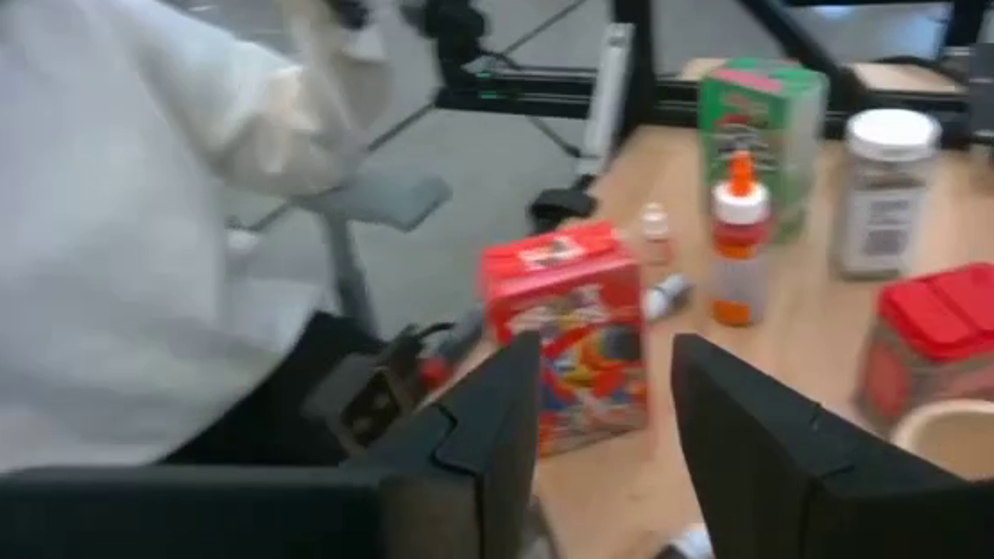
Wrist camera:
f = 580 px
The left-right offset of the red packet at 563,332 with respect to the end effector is 11mm to the left.
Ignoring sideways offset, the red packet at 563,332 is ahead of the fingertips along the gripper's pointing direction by 153mm.
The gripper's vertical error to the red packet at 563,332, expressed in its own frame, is 78mm down.
